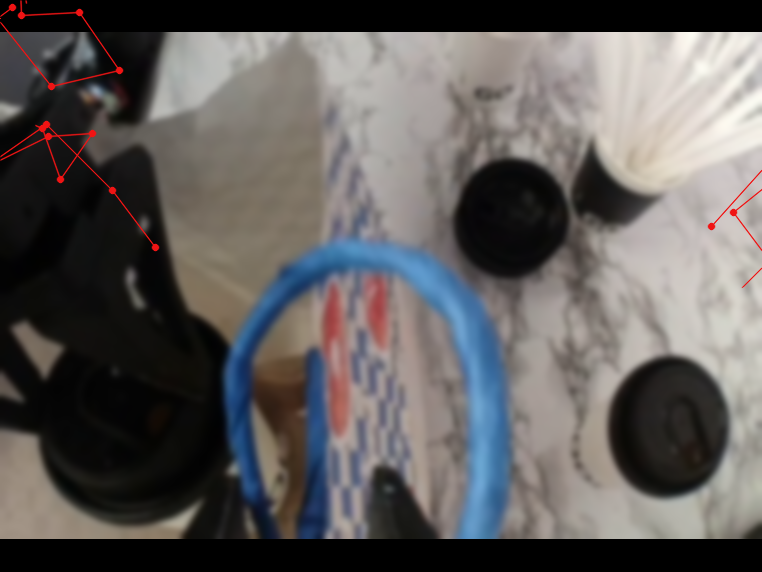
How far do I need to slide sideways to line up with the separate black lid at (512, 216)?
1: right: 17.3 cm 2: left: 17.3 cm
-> 1
